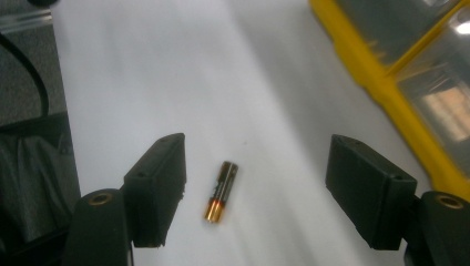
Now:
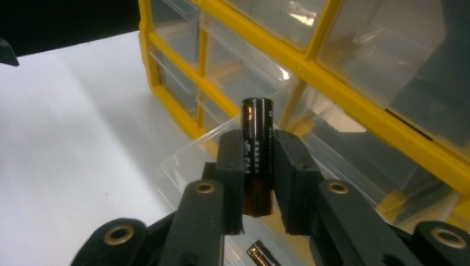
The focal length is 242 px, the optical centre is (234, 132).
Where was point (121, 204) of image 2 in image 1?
[264, 162]
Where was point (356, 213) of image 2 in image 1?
on the gripper
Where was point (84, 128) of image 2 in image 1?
[217, 38]
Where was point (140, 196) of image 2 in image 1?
[288, 157]
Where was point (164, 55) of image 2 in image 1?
out of view
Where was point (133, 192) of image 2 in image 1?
[280, 149]
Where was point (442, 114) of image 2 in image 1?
out of view
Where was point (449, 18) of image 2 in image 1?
out of view
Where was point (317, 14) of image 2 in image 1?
out of view
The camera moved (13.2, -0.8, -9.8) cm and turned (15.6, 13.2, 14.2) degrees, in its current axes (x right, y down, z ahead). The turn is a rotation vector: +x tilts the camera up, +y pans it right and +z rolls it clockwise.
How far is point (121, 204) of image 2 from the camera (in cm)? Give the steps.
In image 1: (264, 162)
Lens distortion: small
Corrected for the turn = (264, 162) rotated by (-15.6, -13.2, -14.2) degrees = (224, 230)
Parallax in x = 224 - 121 = 103 px
Pixels from centre = 224 - 234 = -10 px
Depth = (focal length · move right - pixels from centre · move ahead) / parallax = (242 · 13.2 - (-10) · (-9.8)) / 103 = (3194.4 - 98) / 103 = 3096.4 / 103 = 30.1 cm
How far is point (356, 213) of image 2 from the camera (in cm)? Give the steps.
In image 1: it moves with the camera, so can't triangulate
Depth ≈ 5.7 cm
